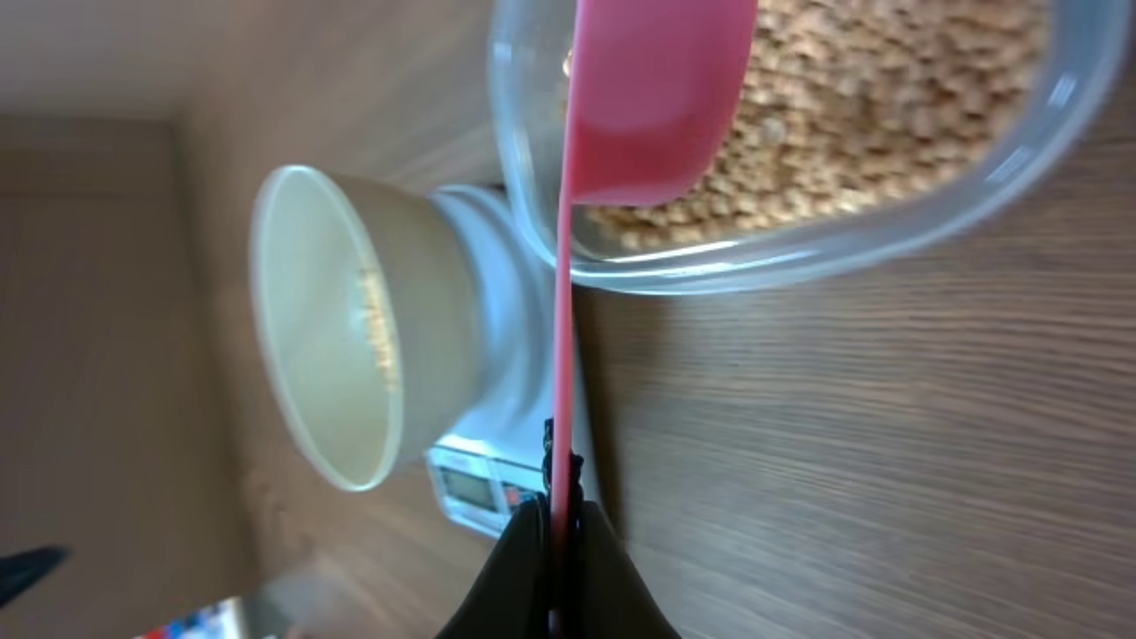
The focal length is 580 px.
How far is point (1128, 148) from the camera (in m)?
0.15
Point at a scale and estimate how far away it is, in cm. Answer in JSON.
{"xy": [487, 455], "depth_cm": 34.7}
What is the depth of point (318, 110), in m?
0.49
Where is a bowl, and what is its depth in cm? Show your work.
Position in the image: (400, 389)
Endpoints: (342, 176), (395, 468)
Apparent size = √((395 − 342)² + (468 − 176)²) = 297 px
True size ≈ 13.2 cm
Depth = focal length × true size ÷ apparent size = 580 × 13.2 ÷ 297 = 25.8 cm
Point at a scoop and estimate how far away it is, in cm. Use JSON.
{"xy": [661, 50], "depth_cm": 11.4}
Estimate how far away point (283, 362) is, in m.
0.35
